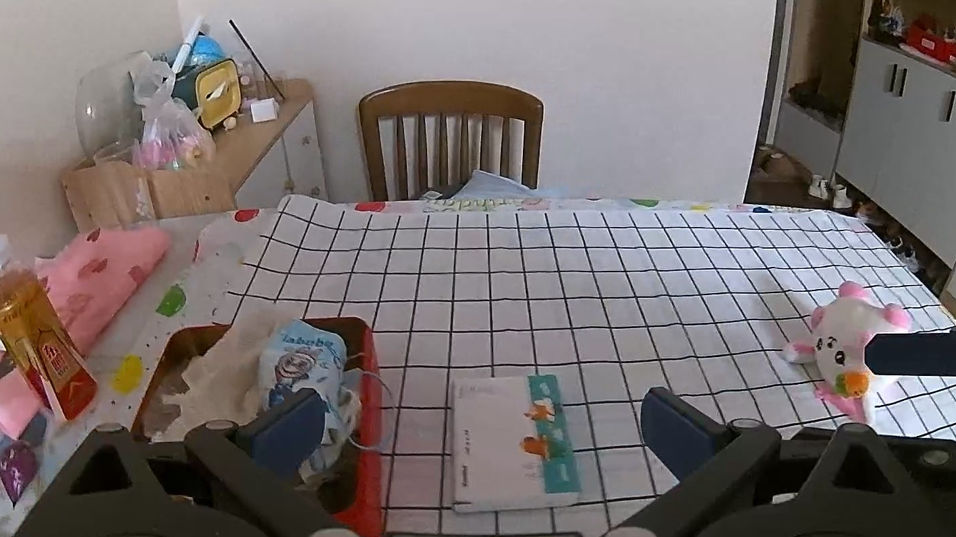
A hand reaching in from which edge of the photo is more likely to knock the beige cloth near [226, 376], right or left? left
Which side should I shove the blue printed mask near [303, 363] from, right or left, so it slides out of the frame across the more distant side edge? left
